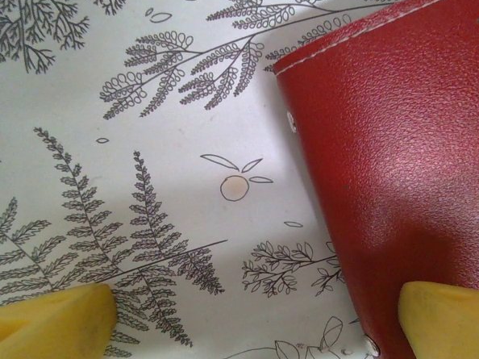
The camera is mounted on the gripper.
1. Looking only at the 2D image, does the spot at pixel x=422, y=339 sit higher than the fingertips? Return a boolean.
false
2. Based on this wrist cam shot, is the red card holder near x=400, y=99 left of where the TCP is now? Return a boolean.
false
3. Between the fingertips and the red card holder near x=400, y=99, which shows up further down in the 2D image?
the fingertips
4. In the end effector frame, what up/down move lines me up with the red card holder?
up: 5.5 cm
